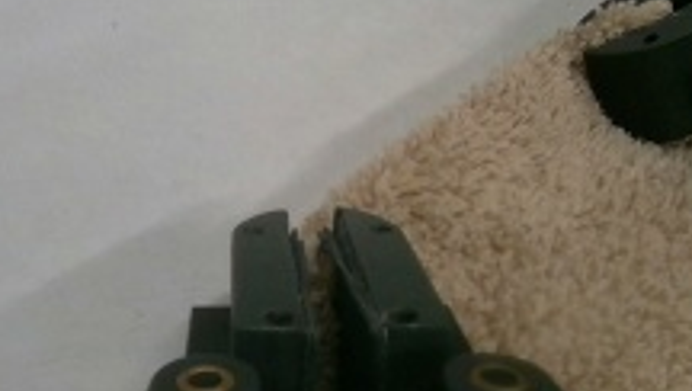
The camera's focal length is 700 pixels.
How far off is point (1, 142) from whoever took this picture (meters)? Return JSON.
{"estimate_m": 0.110}
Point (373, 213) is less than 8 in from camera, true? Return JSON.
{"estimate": true}
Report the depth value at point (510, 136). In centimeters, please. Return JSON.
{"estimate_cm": 12.3}
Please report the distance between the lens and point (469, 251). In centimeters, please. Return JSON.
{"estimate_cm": 10.4}
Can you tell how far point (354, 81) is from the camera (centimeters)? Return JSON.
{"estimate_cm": 14.8}
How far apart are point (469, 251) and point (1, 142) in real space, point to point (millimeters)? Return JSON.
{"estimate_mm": 77}
